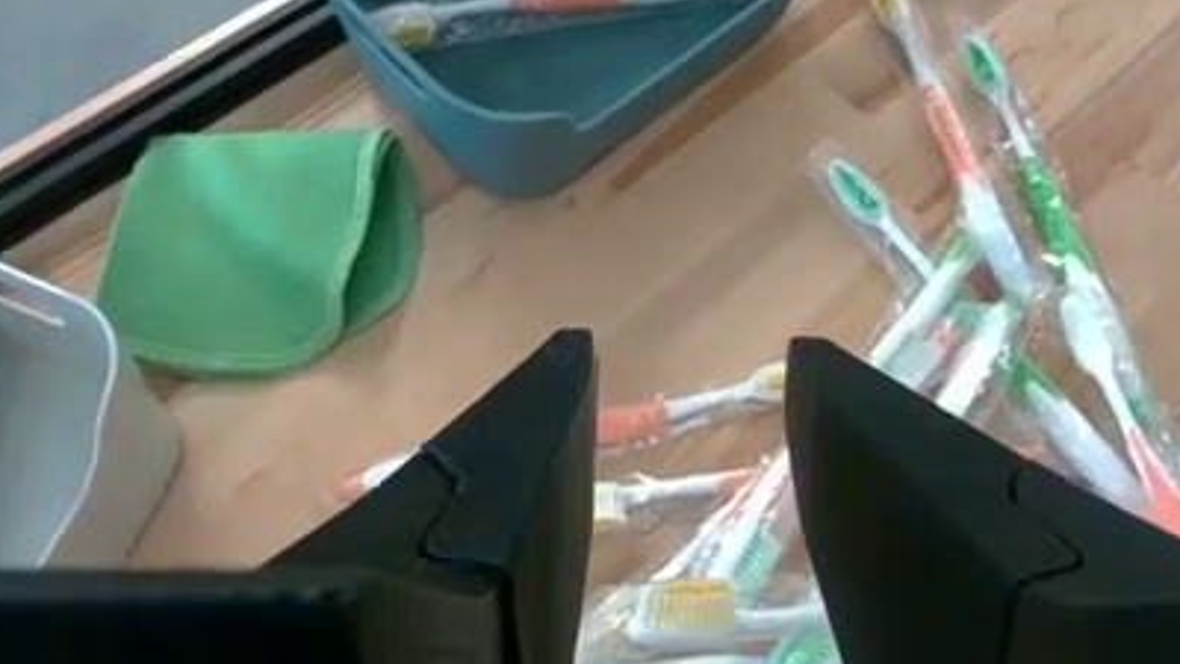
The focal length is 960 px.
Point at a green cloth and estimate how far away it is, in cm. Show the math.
Pixel: (269, 231)
Opposite edges: (106, 256), (416, 249)
Apparent size = sqrt((416 - 106)^2 + (256 - 249)^2) = 310 px
Real size: about 11.3 cm
Depth = focal length * real size / apparent size = 960 * 11.3 / 310 = 35.0 cm
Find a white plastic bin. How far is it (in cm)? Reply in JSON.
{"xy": [57, 441], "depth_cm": 32.8}
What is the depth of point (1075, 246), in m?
0.39
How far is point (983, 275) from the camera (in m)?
0.38
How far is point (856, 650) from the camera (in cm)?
8.3
